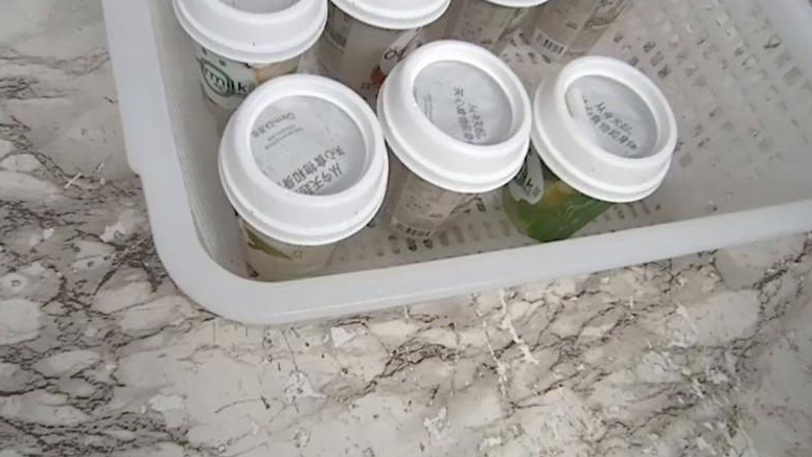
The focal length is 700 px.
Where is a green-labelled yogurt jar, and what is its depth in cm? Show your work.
Location: (605, 126)
Endpoints: (532, 136), (663, 177)
Size in pixels = sqrt((663 - 532)**2 + (177 - 136)**2) = 137 px
Physical size ~ 5.8 cm
Distance = focal length * physical size / size in pixels = 700 * 5.8 / 137 = 29.6 cm
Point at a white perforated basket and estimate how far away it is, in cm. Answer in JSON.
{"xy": [793, 161], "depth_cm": 34.4}
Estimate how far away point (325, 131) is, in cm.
28.8
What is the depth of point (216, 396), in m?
0.319
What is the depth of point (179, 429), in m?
0.310
